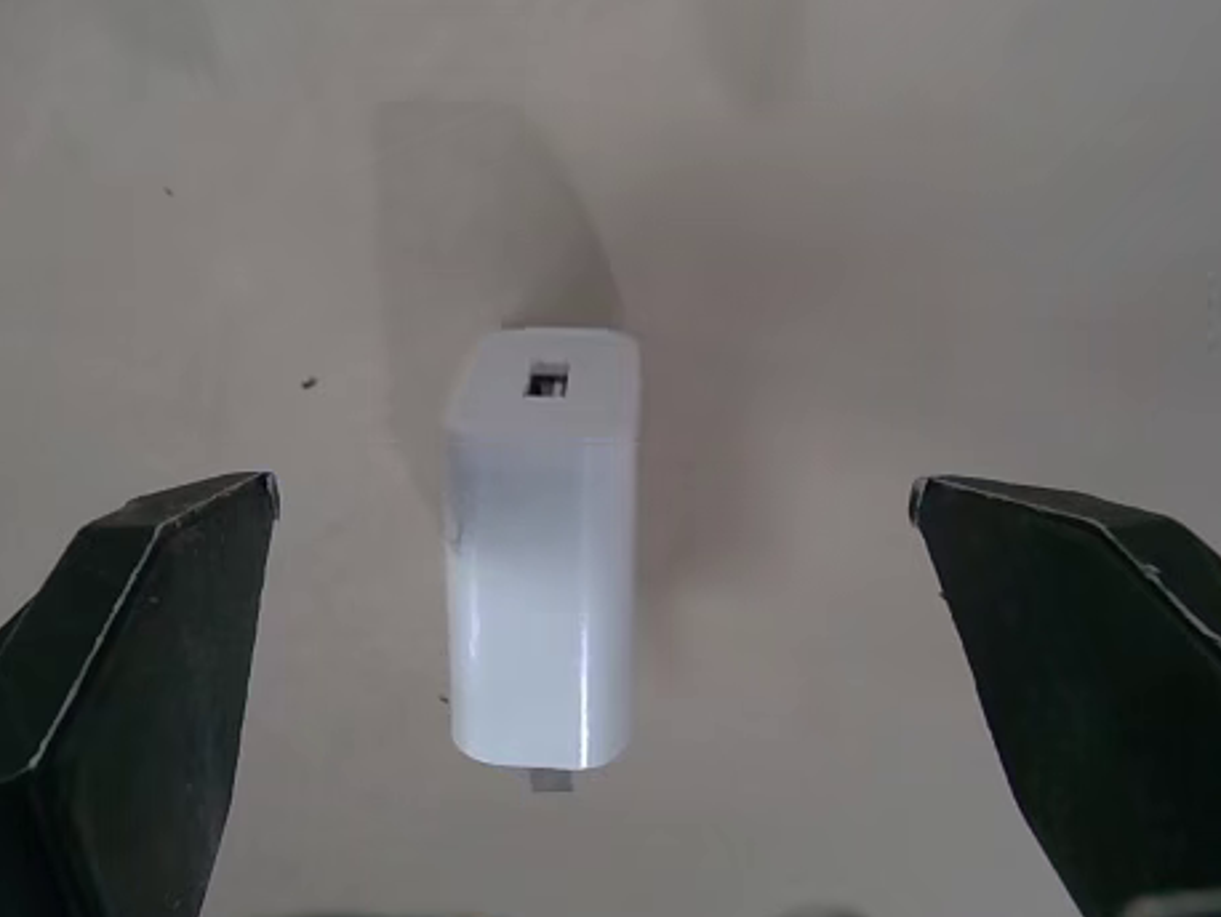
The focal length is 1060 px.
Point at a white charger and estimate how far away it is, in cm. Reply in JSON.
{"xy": [539, 425], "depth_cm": 11.9}
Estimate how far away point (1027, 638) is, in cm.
8.6
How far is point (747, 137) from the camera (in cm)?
13.8
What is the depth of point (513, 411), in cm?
12.2
